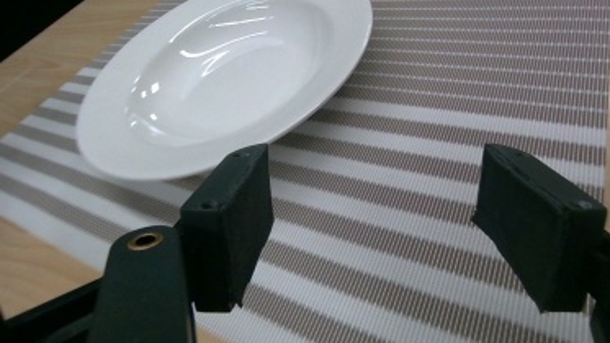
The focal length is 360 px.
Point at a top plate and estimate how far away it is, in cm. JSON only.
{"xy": [229, 69], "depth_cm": 28.4}
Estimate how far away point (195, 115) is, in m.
0.264
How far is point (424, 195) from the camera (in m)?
0.175
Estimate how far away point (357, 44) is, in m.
0.205
